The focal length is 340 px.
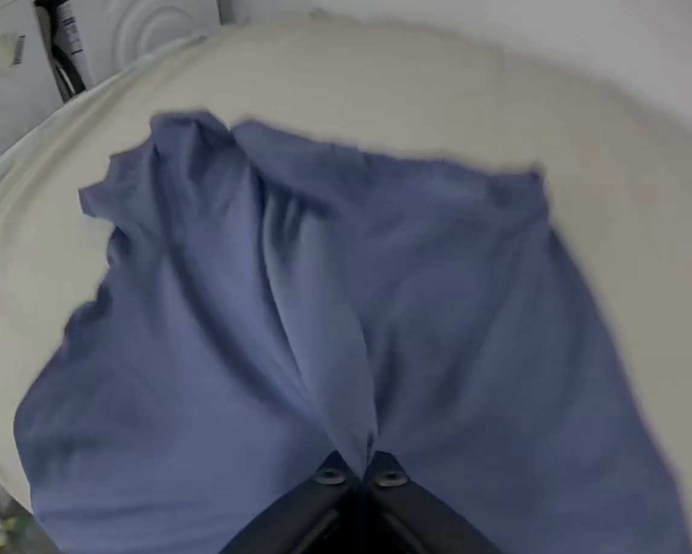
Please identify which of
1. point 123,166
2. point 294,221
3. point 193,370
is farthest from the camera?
point 123,166

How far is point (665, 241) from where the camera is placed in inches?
9.19

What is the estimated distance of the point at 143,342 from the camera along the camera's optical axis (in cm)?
17.9

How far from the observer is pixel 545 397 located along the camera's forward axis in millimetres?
155

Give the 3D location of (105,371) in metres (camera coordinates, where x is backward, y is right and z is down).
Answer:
(-0.168, -0.143, 0.053)

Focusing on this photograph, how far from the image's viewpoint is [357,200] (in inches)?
9.23

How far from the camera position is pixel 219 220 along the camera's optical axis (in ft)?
0.739

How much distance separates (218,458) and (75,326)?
0.436 feet

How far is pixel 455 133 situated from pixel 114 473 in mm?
388

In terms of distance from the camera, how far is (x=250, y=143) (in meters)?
0.248

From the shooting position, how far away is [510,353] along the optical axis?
0.559 ft

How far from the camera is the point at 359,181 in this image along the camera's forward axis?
24.1cm

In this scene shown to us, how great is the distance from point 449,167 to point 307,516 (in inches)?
9.71

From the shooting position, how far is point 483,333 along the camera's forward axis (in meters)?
0.179

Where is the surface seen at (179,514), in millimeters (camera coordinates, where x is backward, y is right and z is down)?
(-125, -81, 110)

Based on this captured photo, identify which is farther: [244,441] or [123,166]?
[123,166]

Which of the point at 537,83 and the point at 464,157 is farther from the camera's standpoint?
the point at 537,83

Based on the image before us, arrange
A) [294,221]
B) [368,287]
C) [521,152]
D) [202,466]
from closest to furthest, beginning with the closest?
[202,466] → [368,287] → [294,221] → [521,152]

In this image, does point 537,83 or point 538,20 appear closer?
point 537,83

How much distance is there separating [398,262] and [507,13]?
102.5 cm

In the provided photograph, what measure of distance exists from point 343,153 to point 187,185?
12.1 centimetres

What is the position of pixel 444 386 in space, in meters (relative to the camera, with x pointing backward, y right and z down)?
(-0.161, 0.049, 0.055)

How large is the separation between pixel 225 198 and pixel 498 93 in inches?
15.99
